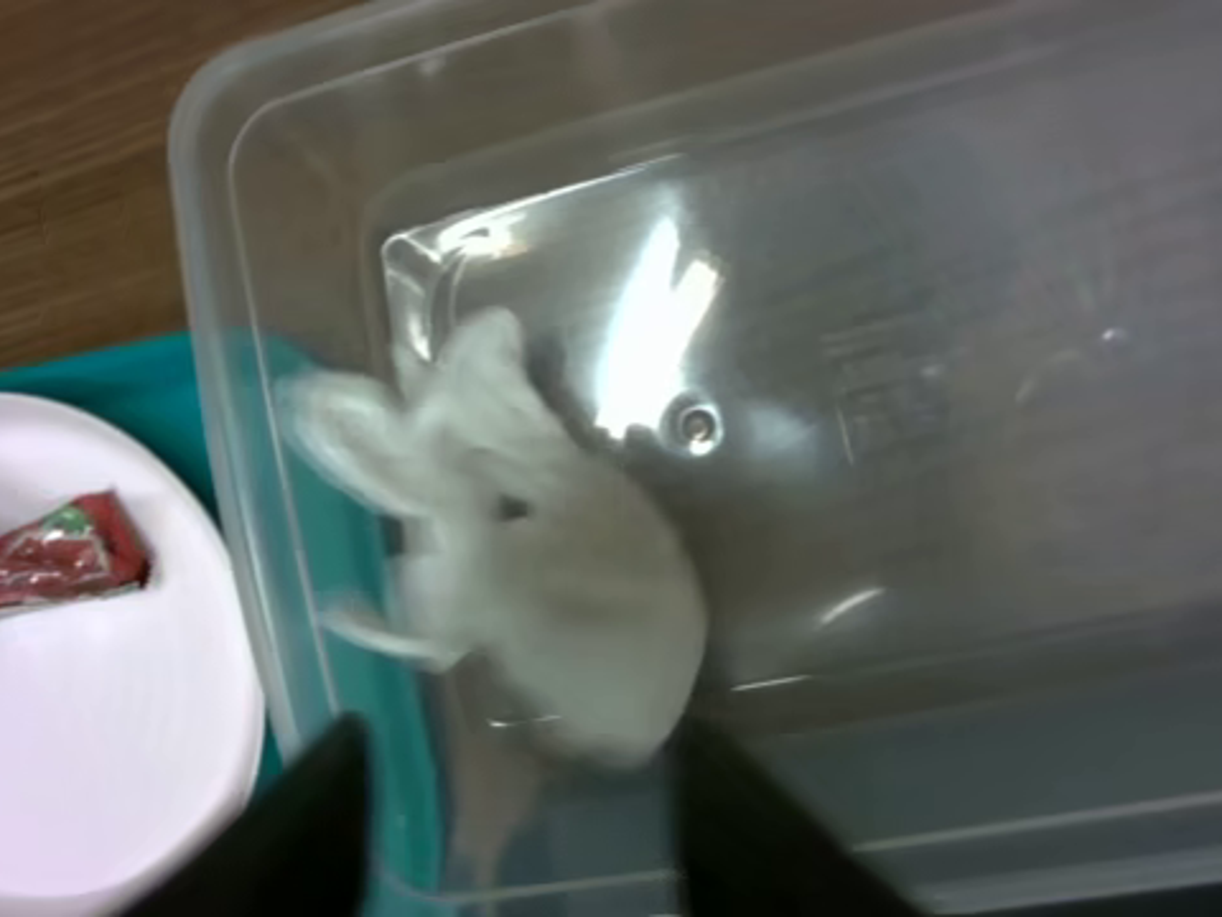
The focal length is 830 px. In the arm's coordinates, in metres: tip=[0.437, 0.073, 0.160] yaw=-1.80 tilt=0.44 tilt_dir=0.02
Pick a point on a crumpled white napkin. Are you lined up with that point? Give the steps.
Crumpled white napkin: at (540, 574)
Going straight down, the gripper lands at: (578, 579)
Error right in the image ≈ -0.011 m
Error up in the image ≈ 0.002 m
Image right, in the arm's axes = (cos(yaw), sin(yaw)) = (cos(-1.80), sin(-1.80)) = (-0.227, -0.974)
Image up, in the arm's axes = (-sin(yaw), cos(yaw)) = (0.974, -0.227)
Move = error right * image right + error up * image up = -0.011 * (-0.227, -0.974) + 0.002 * (0.974, -0.227) = (0.004, 0.010) m
New position = tip + move = (0.437, 0.073) + (0.004, 0.010) = (0.441, 0.083) m
Length of the move = sqrt(0.004^2 + 0.010^2) = 0.011 m
Lined up (within 0.02 m)? 0.011 < 0.02, so yes
